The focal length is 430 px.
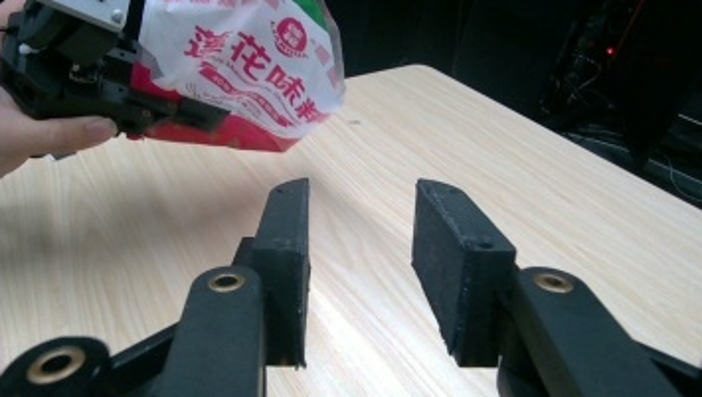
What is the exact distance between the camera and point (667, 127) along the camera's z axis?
140.6cm

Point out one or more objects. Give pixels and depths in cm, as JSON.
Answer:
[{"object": "bag", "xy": [244, 40], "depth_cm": 24.3}]

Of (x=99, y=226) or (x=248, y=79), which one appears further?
(x=99, y=226)

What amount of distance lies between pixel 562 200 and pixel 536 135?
131 mm

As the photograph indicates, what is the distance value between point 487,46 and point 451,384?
1453 mm

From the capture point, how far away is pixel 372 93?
601 mm

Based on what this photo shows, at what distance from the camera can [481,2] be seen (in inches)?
56.69

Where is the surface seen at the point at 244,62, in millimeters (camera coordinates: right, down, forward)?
(-65, -83, 256)

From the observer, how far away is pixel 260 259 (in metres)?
0.073

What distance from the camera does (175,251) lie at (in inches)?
13.45

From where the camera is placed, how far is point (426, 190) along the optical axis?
0.323 ft

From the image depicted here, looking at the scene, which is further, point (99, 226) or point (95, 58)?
point (99, 226)

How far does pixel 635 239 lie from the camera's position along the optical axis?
41.4 cm

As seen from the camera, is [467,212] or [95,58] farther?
[95,58]

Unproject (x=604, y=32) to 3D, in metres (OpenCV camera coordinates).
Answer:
(1.019, -0.671, 1.769)

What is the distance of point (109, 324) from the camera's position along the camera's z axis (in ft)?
0.938

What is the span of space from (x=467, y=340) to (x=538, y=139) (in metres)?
0.518

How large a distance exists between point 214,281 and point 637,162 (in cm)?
174.7
